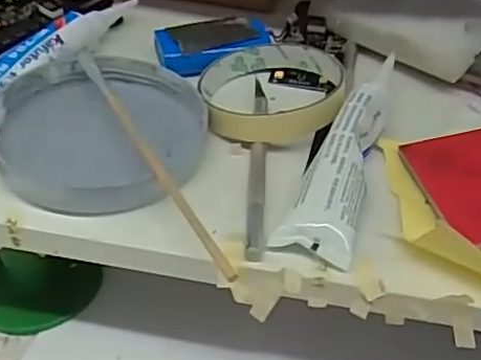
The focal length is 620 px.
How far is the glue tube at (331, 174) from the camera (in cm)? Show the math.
Edges: (393, 52), (325, 262)
True size ≈ 11.0 cm
Size in the image = √((393 - 325)² + (262 - 52)²) = 221 px
Depth = focal length · true size / size in the image = 620 · 11.0 / 221 = 30.9 cm
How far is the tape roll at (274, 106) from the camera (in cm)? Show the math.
Edges: (197, 89), (345, 89)
True size ≈ 8.2 cm
Size in the image = 345 - 197 = 148 px
Depth = focal length · true size / size in the image = 620 · 8.2 / 148 = 34.4 cm
